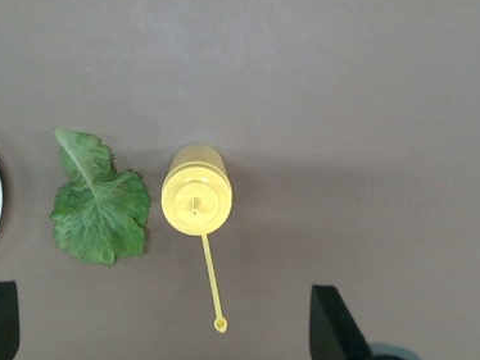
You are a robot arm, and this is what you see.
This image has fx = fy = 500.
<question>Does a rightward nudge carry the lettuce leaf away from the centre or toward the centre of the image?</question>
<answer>toward the centre</answer>
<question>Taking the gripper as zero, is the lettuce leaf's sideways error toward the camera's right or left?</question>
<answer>left</answer>
